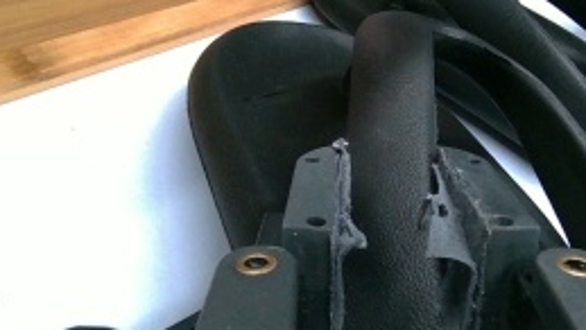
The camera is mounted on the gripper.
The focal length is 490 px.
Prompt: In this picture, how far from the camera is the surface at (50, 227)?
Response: Roughly 0.178 m from the viewpoint.

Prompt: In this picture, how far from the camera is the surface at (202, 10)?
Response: Roughly 0.270 m from the viewpoint.

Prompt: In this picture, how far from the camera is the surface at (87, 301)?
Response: Roughly 0.161 m from the viewpoint.

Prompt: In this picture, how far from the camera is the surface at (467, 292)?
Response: Roughly 0.082 m from the viewpoint.

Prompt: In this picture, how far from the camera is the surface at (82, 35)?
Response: Roughly 0.239 m from the viewpoint.

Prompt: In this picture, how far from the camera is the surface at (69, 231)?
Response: Roughly 0.178 m from the viewpoint.

